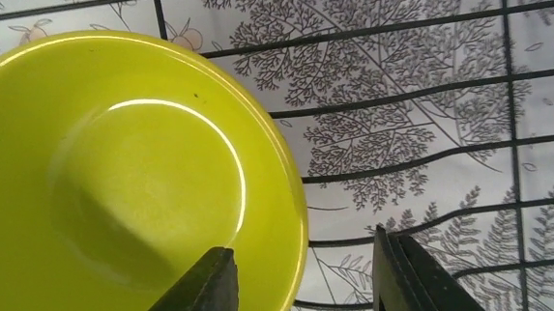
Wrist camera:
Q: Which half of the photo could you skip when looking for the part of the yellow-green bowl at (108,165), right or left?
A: right
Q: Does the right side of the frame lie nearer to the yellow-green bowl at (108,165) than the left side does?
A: no
